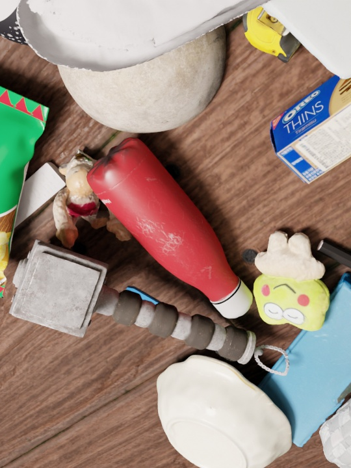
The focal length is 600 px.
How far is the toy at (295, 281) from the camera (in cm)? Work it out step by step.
Edge pixels: (302, 233), (302, 330)
True span: about 10.8 cm
Apparent span = 330 - 233 = 97 px
Distance = focal length * true span / apparent span = 600 * 10.8 / 97 = 66.8 cm
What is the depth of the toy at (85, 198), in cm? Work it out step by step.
Edge pixels: (79, 150), (123, 241)
True span: about 11.4 cm
Apparent span = sqrt((123 - 79)^2 + (241 - 150)^2) = 101 px
Distance = focal length * true span / apparent span = 600 * 11.4 / 101 = 67.7 cm
